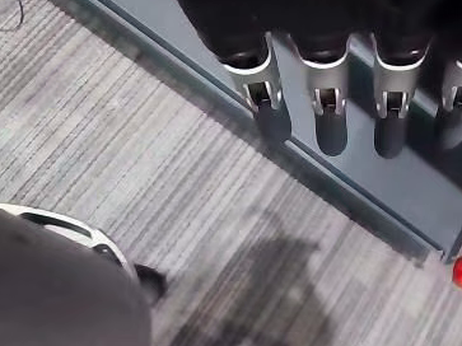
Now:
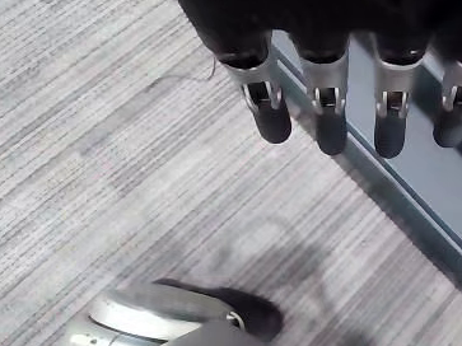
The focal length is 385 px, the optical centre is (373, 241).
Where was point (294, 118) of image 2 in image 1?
[133, 61]
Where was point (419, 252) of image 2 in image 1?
[305, 189]
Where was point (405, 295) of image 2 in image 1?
[297, 235]
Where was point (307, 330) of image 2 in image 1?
[194, 288]
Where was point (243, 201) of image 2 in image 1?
[89, 161]
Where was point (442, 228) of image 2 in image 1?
[307, 153]
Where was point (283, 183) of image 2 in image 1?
[133, 135]
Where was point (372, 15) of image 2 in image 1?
on the gripper
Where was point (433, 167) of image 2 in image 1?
[290, 90]
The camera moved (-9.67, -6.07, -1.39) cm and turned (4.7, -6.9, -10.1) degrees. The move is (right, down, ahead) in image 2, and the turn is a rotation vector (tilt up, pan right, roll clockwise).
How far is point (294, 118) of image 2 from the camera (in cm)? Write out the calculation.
In image 1: (133, 61)
Lens distortion: small
Corrected for the turn = (133, 61) rotated by (-4.7, 6.9, 10.1) degrees = (229, 76)
Disparity in x = 229 - 294 = -65 px
Pixels from centre = 229 - 373 = -144 px
Depth = (focal length · move right - pixels from centre · move ahead) / disparity = (385 · (-9.67) - (-144) · (-1.39)) / (-65) = (-3722.95 - 200.16) / (-65) = -3923.11 / (-65) = 60.4 cm
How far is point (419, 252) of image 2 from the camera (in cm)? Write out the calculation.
In image 1: (305, 189)
Lens distortion: small
Corrected for the turn = (305, 189) rotated by (-4.7, 6.9, 10.1) degrees = (359, 214)
Disparity in x = 359 - 419 = -60 px
Pixels from centre = 359 - 373 = -14 px
Depth = (focal length · move right - pixels from centre · move ahead) / disparity = (385 · (-9.67) - (-14) · (-1.39)) / (-60) = (-3722.95 - 19.46) / (-60) = -3742.41 / (-60) = 62.4 cm
